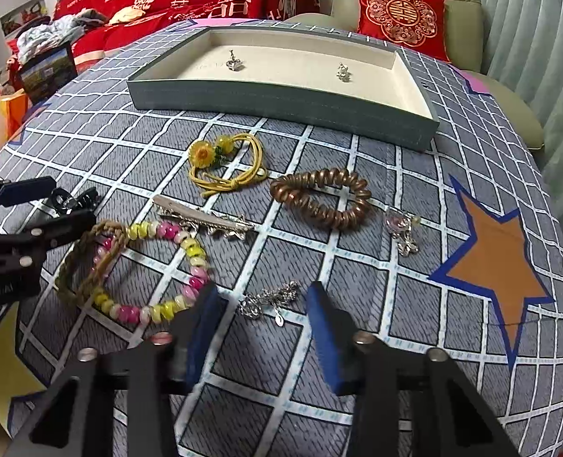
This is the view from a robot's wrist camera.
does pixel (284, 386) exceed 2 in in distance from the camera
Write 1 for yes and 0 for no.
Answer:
1
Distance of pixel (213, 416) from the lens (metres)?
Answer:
About 0.092 m
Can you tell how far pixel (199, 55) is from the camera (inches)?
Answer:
About 11.5 in
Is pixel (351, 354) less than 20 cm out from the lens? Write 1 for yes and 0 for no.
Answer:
1
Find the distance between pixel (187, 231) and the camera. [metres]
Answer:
About 0.140 m
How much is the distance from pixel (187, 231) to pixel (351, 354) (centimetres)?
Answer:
About 10.9 cm
